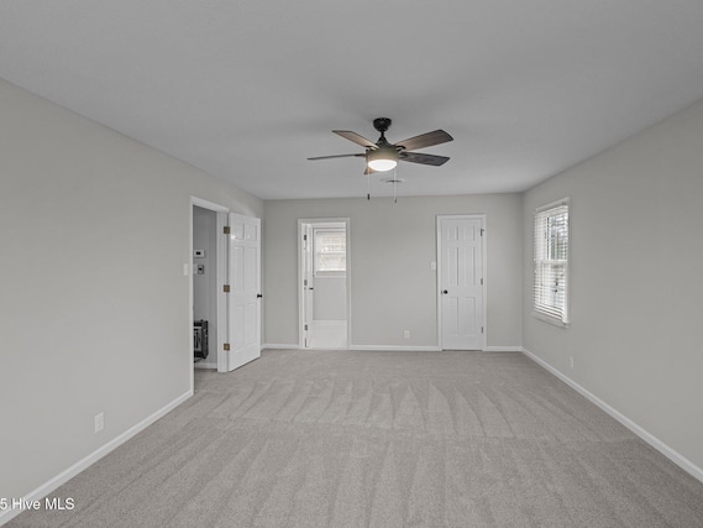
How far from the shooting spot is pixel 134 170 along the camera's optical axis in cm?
332

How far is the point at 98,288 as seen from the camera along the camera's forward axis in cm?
291

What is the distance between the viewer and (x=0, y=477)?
218 cm

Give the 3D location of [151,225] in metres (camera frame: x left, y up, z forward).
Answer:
(1.75, 0.33, 3.52)

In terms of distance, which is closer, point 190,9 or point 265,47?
point 190,9

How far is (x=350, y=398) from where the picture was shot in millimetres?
4059

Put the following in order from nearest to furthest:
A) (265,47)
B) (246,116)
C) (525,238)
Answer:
1. (265,47)
2. (246,116)
3. (525,238)

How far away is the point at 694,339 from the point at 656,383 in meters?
0.54

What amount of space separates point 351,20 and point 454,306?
500cm

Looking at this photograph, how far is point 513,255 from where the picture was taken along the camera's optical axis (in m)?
6.02

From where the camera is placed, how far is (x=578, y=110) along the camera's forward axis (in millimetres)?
2691

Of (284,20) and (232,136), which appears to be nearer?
(284,20)

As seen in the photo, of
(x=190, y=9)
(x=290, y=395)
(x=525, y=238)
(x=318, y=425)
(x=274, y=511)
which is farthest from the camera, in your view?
(x=525, y=238)

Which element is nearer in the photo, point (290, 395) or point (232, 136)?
point (232, 136)

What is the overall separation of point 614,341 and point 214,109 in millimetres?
3755

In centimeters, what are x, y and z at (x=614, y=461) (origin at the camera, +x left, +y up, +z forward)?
(-181, -136, 273)

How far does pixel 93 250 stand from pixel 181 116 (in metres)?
1.13

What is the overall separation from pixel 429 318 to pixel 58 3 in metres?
5.49

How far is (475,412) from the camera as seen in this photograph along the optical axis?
12.0ft

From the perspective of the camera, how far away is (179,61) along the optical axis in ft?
6.67

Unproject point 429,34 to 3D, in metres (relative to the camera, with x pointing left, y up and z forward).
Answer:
(-0.35, 1.03, 1.79)

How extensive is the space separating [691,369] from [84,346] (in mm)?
4077

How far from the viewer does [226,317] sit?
200 inches
